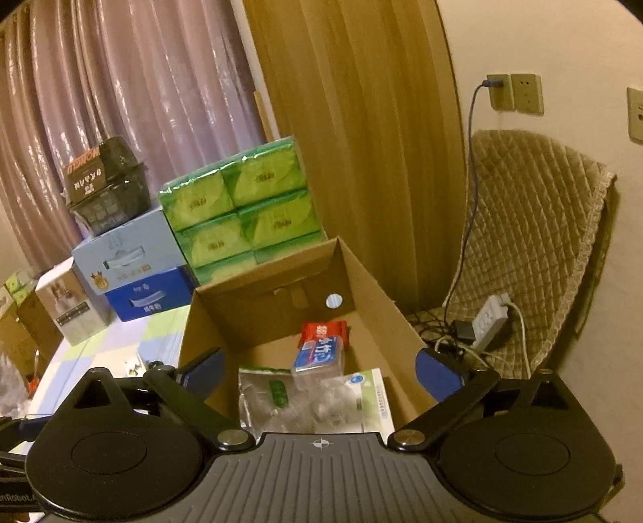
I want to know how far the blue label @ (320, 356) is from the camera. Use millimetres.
I'd estimate 341 mm.
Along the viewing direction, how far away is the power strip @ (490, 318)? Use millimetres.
The depth is 625 mm.
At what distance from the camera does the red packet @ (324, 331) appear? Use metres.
The red packet @ (324, 331) sits about 0.410 m away.
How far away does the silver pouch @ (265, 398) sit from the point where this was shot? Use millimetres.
Somewhere near 313 mm.
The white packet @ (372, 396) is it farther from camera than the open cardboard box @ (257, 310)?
no
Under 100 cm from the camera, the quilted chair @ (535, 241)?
yes
